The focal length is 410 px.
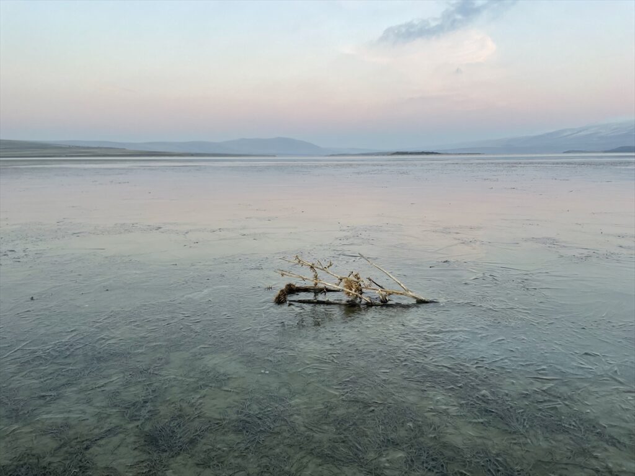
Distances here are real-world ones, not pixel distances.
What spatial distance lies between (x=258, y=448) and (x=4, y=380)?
3.06 metres

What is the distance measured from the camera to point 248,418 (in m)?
3.91

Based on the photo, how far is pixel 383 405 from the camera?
406 cm

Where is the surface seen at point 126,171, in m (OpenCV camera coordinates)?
(-18.71, -6.48, 40.38)

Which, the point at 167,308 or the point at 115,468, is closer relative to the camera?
the point at 115,468

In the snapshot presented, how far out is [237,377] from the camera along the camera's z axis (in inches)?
181

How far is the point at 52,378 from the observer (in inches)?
179

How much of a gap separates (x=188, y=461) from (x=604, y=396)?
160 inches

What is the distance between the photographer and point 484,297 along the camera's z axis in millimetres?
6891

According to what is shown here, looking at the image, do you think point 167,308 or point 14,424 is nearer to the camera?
point 14,424

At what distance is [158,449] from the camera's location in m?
3.51

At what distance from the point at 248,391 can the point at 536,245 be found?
28.5 feet

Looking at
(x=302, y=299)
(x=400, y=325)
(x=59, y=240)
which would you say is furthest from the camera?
(x=59, y=240)

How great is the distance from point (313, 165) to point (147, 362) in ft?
188

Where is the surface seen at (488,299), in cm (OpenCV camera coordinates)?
(284, 101, 684)

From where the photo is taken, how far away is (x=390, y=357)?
4992 mm

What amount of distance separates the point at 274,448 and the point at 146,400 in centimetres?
151

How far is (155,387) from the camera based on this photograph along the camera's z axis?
14.4ft

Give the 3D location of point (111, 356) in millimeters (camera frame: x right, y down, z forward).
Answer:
(-2509, 1442, 5023)

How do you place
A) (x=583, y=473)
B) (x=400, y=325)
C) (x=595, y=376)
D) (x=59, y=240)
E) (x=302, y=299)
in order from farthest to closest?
(x=59, y=240) > (x=302, y=299) > (x=400, y=325) > (x=595, y=376) > (x=583, y=473)

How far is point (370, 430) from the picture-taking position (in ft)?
12.2

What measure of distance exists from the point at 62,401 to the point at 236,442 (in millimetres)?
1926
